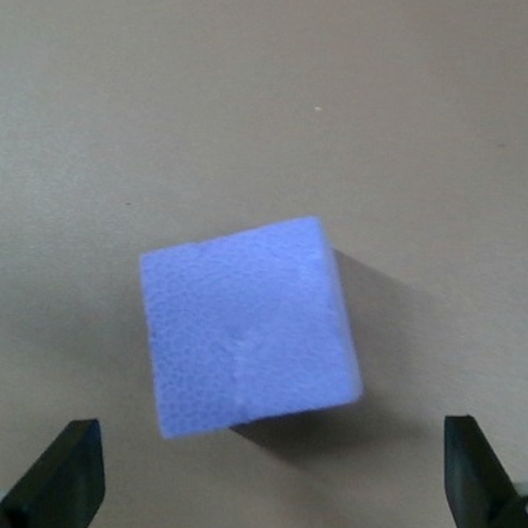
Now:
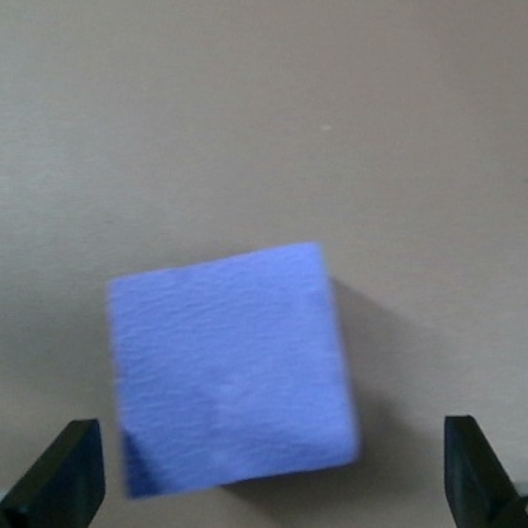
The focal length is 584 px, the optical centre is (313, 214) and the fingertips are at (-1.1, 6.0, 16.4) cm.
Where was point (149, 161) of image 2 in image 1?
[161, 148]
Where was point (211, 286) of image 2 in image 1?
[227, 257]
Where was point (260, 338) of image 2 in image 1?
[270, 300]
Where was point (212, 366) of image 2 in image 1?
[230, 324]
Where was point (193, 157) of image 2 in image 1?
[200, 142]
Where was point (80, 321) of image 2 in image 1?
[110, 292]
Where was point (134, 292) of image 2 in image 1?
[162, 264]
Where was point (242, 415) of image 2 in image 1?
[257, 365]
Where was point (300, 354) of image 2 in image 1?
[305, 312]
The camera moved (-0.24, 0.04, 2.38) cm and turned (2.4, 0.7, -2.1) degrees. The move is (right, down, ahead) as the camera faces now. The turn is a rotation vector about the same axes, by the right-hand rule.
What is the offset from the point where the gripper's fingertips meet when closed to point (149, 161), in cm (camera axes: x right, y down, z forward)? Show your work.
Same point in image 1: (161, 148)
Lens distortion: small
Without the rotation = (161, 148) rotated by (-2.4, -0.7, 2.1) degrees = (156, 167)
Shift in x = 156 - 149 = 7 px, too small to triangulate
Depth ~ 23.3 cm
Right of the camera = (x - centre x) * depth / focal length = (149 - 313) * 23.3 / 584 = -6.5 cm
Down from the camera = (y - centre y) * depth / focal length = (161 - 214) * 23.3 / 584 = -2.1 cm
From the fingertips = (right, down, depth) - fingertips = (-6.5, -2.1, 23.3) - (-1.1, 6.0, 16.4) = (-5.4, -8.1, 6.9) cm
If I closed now, would that point be between the fingertips? no
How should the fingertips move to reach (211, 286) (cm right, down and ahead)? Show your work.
Same point in image 1: (227, 257)
Lens distortion: small
Without the rotation = (227, 257) rotated by (-2.4, -0.7, 2.1) degrees = (217, 278)
Shift in y = 278 - 286 = -8 px, too small to triangulate
Depth ~ 15.6 cm
Right of the camera = (x - centre x) * depth / focal length = (211 - 313) * 15.6 / 584 = -2.7 cm
Down from the camera = (y - centre y) * depth / focal length = (286 - 214) * 15.6 / 584 = 1.9 cm
From the fingertips = (right, down, depth) - fingertips = (-2.7, 1.9, 15.6) - (-1.1, 6.0, 16.4) = (-1.6, -4.1, -0.8) cm
If I closed now, would that point be between the fingertips? no
